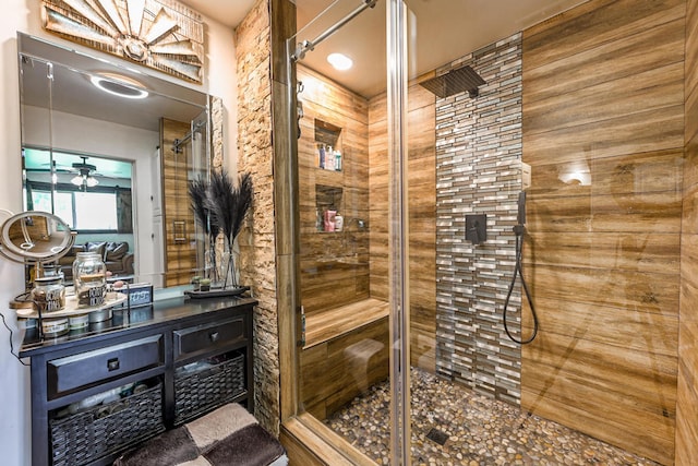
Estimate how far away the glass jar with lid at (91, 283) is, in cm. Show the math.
Edges: (88, 251), (91, 307)
Actual span ≈ 23.5 cm
Span in the image = sqrt((91 - 88)^2 + (307 - 251)^2) = 56 px
Focal length ≈ 270 px
Distance = focal length * actual span / span in the image = 270 * 23.5 / 56 = 113.3 cm
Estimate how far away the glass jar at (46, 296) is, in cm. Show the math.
Edges: (48, 276), (48, 312)
Actual span ≈ 13.6 cm
Span in the image = 312 - 276 = 36 px
Distance = focal length * actual span / span in the image = 270 * 13.6 / 36 = 102.0 cm
